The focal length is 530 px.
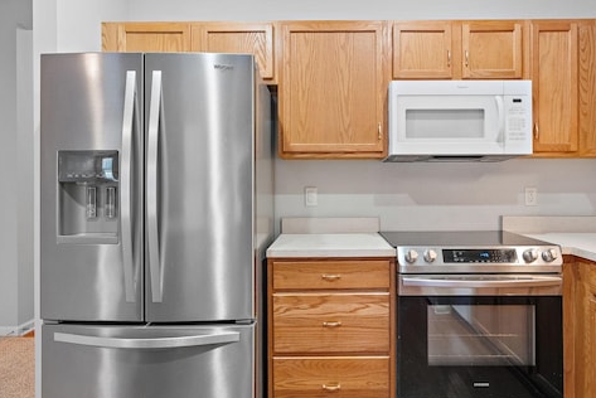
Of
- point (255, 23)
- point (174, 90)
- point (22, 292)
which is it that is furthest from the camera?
point (22, 292)

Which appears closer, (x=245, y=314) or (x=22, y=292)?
(x=245, y=314)

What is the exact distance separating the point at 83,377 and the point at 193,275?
618mm

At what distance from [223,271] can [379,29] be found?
1.56 meters

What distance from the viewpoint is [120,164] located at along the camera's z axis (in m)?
2.13

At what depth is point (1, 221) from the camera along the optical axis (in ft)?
13.8

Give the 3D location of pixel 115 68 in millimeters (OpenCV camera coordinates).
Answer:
(-730, -522, 2166)

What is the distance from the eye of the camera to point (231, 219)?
7.11ft

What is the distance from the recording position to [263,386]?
248 cm

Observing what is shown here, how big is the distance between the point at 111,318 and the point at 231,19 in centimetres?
192

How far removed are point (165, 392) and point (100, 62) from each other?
1.36 metres

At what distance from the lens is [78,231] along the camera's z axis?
2.23 metres

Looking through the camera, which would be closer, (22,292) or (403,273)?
(403,273)

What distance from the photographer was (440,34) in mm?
2790

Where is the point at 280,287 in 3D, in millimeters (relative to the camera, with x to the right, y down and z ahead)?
(-81, 415, 2460)

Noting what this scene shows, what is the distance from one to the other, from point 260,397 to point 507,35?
2221 mm

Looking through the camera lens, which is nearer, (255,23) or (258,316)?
(258,316)

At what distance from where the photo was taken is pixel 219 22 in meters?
2.94

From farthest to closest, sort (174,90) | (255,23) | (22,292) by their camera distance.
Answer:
(22,292), (255,23), (174,90)

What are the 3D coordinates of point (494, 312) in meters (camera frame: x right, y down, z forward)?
(0.89, 0.52, 2.34)

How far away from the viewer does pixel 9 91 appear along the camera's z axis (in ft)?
13.8

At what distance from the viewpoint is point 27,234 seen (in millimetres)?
4252

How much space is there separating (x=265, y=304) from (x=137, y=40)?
62.1 inches
